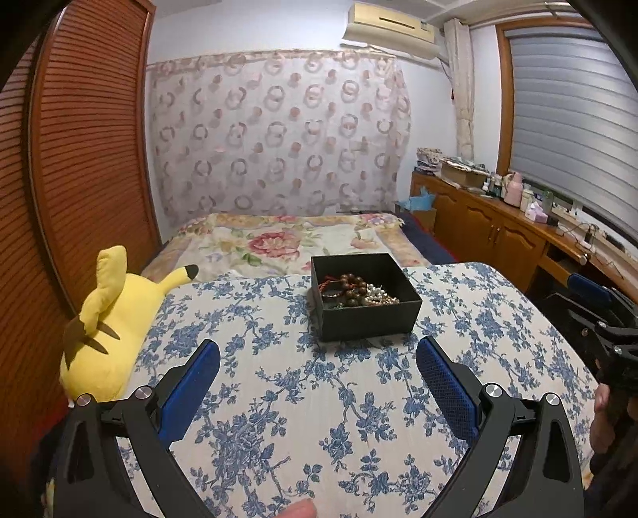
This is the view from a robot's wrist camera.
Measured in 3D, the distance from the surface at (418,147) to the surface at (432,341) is 248.2 cm.
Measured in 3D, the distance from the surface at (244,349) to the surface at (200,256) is 84.2 cm.
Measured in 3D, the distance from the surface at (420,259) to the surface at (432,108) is 182.1 cm.
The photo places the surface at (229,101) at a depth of 156.4 cm.
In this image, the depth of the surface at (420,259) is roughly 107.2 cm.
